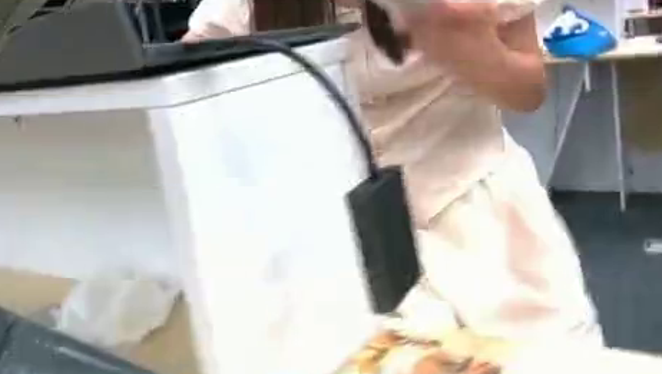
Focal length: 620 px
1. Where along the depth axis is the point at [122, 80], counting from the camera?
Approximately 0.34 metres
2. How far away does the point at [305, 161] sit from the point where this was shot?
Approximately 0.42 metres
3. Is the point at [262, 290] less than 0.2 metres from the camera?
Nope
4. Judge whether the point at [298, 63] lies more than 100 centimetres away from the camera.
Nope
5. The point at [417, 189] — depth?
Approximately 0.73 metres
